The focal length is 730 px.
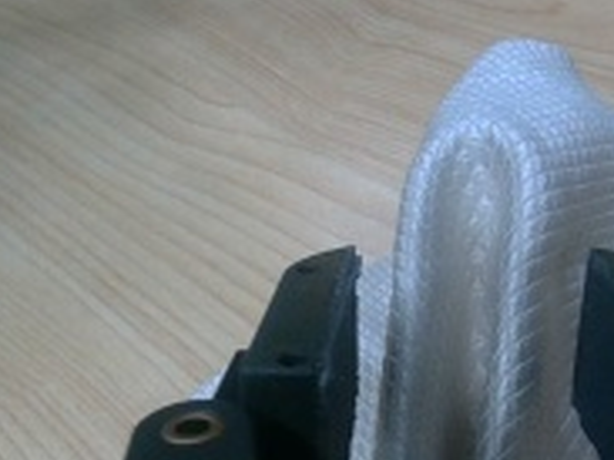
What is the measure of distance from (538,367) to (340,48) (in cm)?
18.1

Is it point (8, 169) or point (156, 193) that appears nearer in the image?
point (156, 193)

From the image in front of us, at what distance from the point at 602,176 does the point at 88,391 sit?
138mm

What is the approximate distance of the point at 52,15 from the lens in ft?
1.047

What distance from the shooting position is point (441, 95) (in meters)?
0.229

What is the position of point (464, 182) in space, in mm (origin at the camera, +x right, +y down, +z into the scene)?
(24, -7, 107)

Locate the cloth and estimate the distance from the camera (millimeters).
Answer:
(494, 347), 96 millimeters

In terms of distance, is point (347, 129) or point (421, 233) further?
point (347, 129)

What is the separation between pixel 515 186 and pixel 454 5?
0.173 m

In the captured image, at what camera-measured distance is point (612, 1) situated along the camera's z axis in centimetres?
23.7

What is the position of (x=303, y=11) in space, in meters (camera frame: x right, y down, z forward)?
(0.000, -0.080, 0.276)

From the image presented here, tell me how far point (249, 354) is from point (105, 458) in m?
0.117

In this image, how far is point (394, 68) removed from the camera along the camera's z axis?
24.3 centimetres

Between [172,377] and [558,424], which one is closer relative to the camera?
[558,424]

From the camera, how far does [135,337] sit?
20.0cm

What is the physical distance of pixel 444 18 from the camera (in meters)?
0.253

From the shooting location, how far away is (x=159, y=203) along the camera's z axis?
231mm

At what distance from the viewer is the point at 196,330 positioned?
0.644 ft
